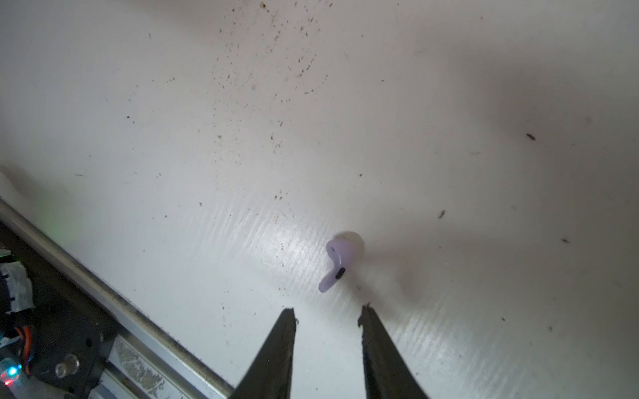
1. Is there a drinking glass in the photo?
No, there is no drinking glass in view.
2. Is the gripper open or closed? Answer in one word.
Open
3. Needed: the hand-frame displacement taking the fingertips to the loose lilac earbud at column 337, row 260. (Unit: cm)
0.7cm right, 0.5cm up, 2.9cm forward.
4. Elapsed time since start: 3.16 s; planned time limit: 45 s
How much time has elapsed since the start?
3.16 s
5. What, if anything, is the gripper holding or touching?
Nothing
